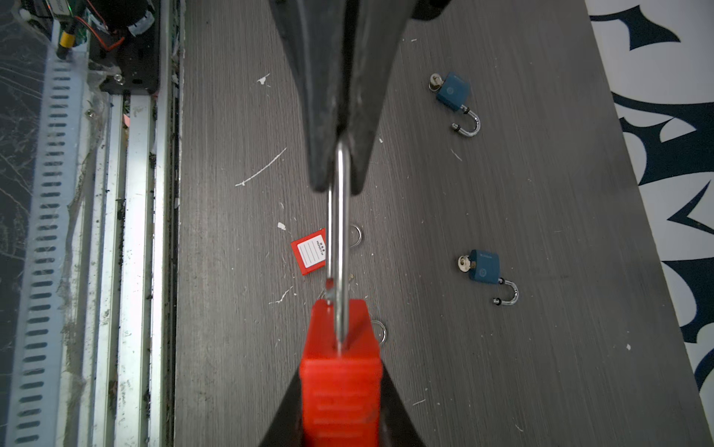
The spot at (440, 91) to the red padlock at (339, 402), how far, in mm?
412
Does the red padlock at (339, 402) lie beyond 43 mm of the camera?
yep
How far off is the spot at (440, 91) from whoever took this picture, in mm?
373
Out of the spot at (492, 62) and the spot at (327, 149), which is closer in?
spot at (327, 149)
